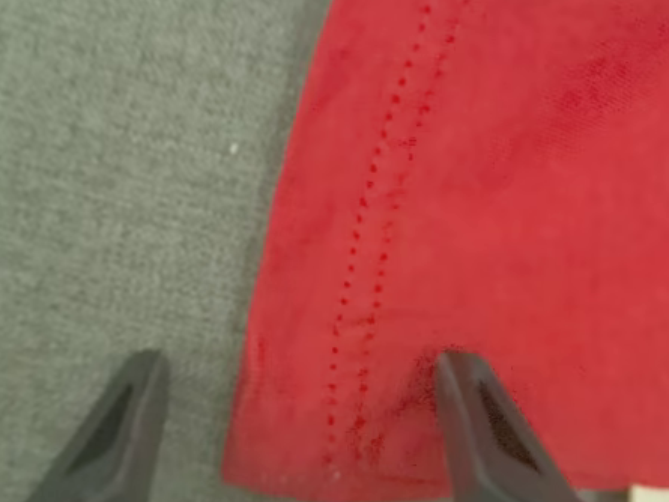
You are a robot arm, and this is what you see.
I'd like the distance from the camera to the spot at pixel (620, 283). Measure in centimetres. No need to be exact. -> Approx. 11 cm.
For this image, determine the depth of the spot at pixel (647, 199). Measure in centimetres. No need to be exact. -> Approx. 12 cm.
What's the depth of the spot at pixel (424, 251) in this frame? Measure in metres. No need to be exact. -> Approx. 0.10 m.
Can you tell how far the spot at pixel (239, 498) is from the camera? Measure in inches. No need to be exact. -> Approx. 4 in.
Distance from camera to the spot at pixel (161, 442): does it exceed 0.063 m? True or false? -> True.
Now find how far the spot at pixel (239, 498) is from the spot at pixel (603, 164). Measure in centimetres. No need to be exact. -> Approx. 7 cm.
